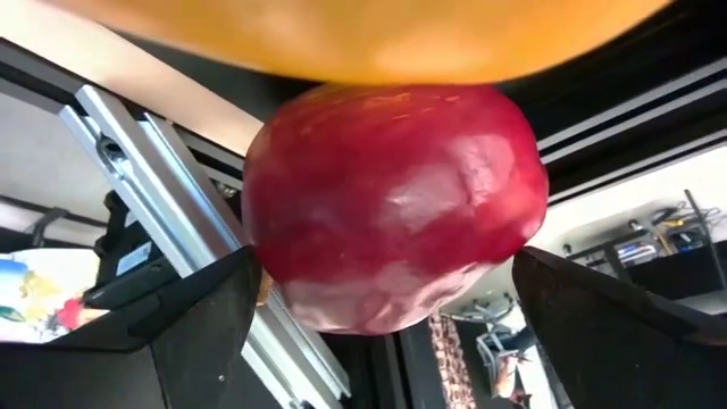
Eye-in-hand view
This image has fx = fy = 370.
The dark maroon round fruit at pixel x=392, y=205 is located 0.036 m from the end effector's fingertips.
